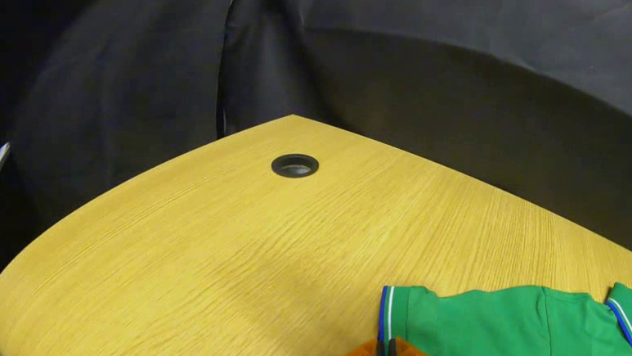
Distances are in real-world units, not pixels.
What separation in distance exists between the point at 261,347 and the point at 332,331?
1.98 inches

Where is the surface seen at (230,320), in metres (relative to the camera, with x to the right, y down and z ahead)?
(-0.067, 0.103, 0.150)

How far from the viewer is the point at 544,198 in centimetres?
25.0

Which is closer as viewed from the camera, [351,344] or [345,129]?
[351,344]

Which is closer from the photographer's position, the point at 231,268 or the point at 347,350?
the point at 347,350

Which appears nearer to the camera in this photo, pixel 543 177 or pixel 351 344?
pixel 351 344

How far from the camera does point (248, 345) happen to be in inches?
5.29

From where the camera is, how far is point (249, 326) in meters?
0.146

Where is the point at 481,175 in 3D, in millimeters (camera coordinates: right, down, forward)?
(224, -11, 308)

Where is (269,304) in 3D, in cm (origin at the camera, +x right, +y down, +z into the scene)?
(-3.8, 9.4, 15.9)

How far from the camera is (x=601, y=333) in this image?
7.8 cm

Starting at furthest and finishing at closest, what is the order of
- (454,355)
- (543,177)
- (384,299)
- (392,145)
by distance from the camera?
(392,145) > (543,177) > (384,299) > (454,355)

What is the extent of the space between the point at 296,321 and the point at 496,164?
1.040ft

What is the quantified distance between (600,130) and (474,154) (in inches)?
7.15

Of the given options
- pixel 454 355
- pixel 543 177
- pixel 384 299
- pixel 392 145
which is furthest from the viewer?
pixel 392 145

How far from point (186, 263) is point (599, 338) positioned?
0.364 m

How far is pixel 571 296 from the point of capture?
0.414 ft

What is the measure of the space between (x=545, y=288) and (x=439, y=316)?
11.6 cm

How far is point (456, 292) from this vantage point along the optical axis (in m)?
0.156

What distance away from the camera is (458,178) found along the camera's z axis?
308 millimetres

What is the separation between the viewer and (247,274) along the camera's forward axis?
181 mm

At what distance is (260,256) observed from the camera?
196 mm

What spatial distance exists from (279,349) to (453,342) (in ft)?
0.378
